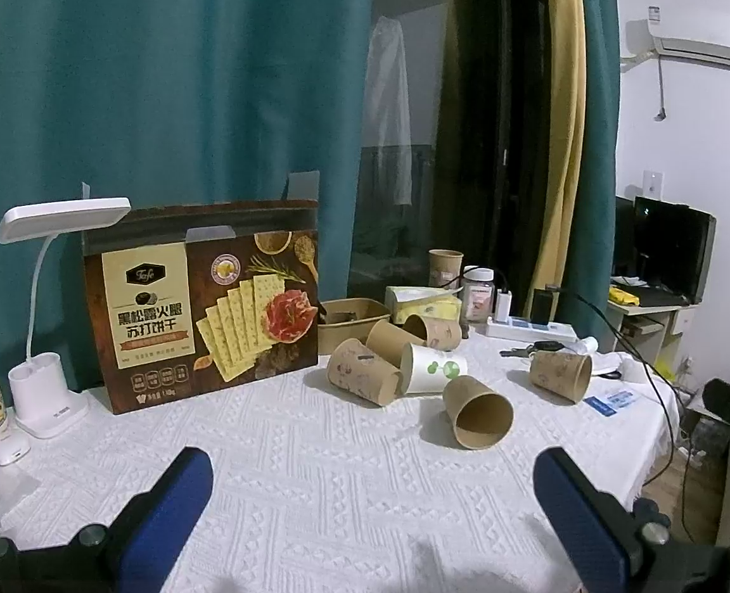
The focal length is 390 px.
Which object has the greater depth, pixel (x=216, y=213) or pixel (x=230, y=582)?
Pixel (x=216, y=213).

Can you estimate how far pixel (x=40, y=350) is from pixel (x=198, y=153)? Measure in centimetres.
39.4 cm.

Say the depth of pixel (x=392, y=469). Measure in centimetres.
38.4 cm.

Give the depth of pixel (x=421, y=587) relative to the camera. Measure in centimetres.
23.9 cm.

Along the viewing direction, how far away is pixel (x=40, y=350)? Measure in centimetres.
43.6 cm.

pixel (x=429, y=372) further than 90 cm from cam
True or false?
False.

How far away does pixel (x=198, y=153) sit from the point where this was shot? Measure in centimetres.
54.1 cm.

